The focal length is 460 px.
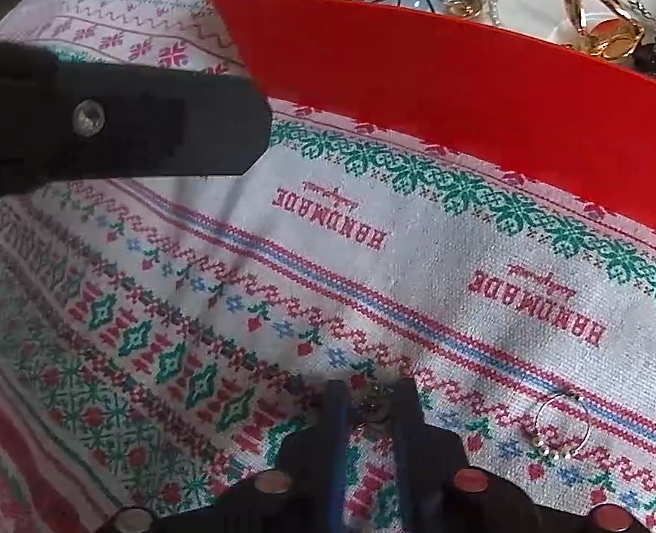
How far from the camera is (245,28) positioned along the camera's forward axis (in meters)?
0.148

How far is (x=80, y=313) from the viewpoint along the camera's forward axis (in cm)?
15.5

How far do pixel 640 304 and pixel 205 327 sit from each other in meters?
0.131

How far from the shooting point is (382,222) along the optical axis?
14.0cm

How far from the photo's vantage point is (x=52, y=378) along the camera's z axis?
0.139 m

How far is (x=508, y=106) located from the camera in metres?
0.116

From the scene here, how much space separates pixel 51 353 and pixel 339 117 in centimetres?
14.0

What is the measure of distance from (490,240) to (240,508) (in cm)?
9.6

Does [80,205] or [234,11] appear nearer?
[234,11]

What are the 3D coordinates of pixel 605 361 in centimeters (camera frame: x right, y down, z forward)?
(7.3, 2.5, 10.4)

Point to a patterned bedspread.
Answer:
[593, 289]

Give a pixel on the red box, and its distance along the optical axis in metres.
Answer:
[482,94], 0.118 metres

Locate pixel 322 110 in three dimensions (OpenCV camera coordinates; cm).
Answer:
(-0.3, -6.1, 17.2)

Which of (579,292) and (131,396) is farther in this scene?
(131,396)

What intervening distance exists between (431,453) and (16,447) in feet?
0.488

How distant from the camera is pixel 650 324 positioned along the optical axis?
0.332 ft

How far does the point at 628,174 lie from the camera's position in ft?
0.353

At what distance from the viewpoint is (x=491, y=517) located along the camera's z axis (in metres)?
0.065

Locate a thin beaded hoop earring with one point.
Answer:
(559, 429)

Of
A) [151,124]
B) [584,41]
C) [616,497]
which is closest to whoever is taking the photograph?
[151,124]
